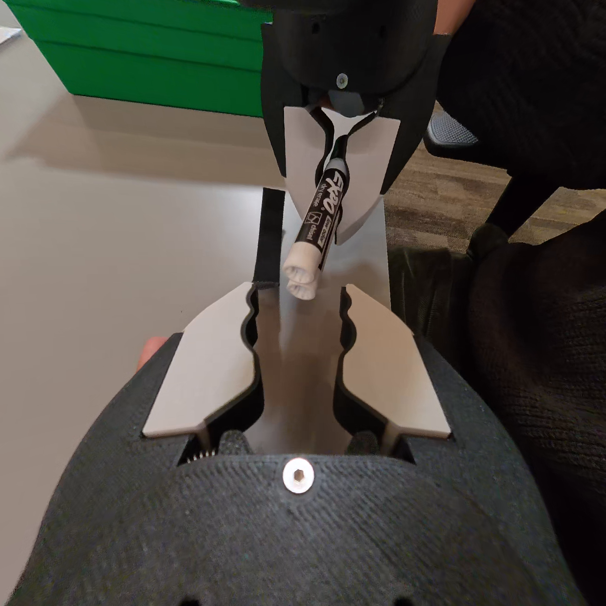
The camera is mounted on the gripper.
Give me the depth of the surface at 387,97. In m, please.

Its depth is about 0.130 m.

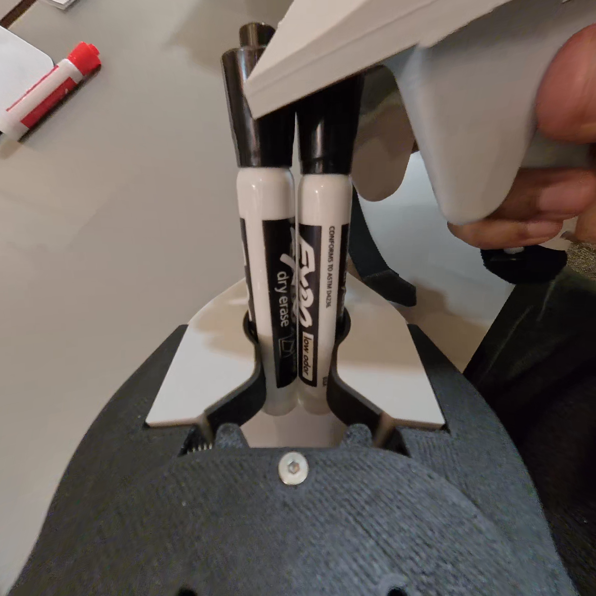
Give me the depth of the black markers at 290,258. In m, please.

Its depth is about 0.077 m.

